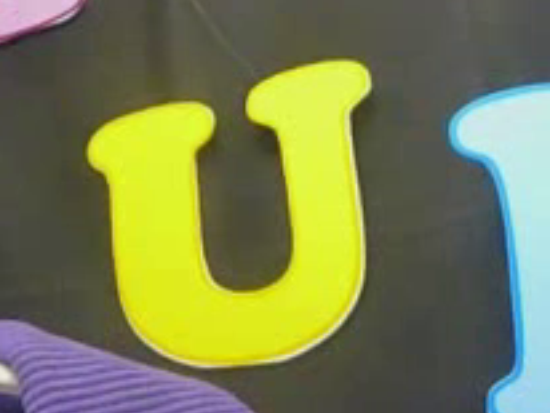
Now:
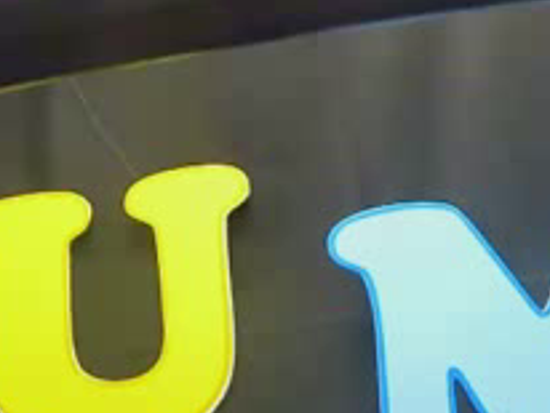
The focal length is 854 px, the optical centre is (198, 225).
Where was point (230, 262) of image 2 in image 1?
[356, 162]
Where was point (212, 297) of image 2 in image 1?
[339, 200]
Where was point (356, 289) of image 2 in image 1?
[483, 181]
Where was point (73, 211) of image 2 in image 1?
[196, 121]
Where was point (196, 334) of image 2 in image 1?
[325, 239]
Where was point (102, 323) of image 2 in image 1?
[231, 233]
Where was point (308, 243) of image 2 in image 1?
[430, 134]
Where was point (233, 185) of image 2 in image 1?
[354, 80]
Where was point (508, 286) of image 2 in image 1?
out of view
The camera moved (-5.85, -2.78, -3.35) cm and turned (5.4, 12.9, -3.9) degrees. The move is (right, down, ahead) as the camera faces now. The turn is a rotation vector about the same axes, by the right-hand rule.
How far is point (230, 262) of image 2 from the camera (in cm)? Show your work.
Match in image 1: (356, 162)
Lens distortion: too large to triangulate
Depth by eye ≈ 81.7 cm
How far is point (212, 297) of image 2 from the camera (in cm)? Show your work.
Match in image 1: (339, 200)
Lens distortion: too large to triangulate
Depth by eye ≈ 81.1 cm
